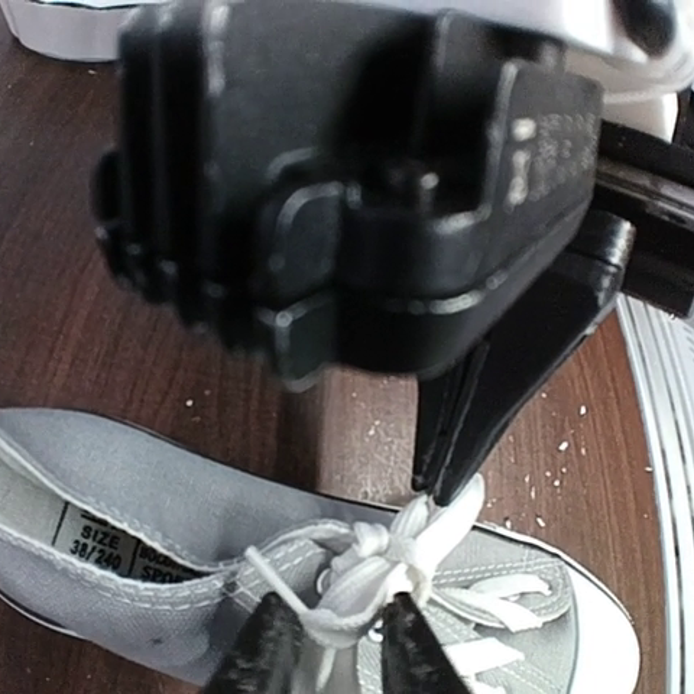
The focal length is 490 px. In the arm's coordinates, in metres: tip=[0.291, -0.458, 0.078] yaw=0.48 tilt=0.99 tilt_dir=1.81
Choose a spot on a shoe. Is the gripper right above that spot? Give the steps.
Shoe: pixel (169, 553)
Spot straight below the gripper: (337, 613)
Gap right in the image ≈ -0.035 m
Gap up in the image ≈ 0.013 m
Image right, in the arm's axes = (cos(yaw), sin(yaw)) = (cos(0.48), sin(0.48)) = (0.887, 0.462)
Image up, in the arm's axes = (-sin(yaw), cos(yaw)) = (-0.462, 0.887)
Move = gap right × image right + gap up × image up = -0.035 × (0.887, 0.462) + 0.013 × (-0.462, 0.887) = (-0.037, -0.005) m
New position = tip + move = (0.291, -0.458) + (-0.037, -0.005) = (0.254, -0.463) m
Length of the move = √((-0.037)² + (-0.005)²) = 0.037 m
Lined up (within 0.02 m)? 0.037 ≥ 0.02, so no
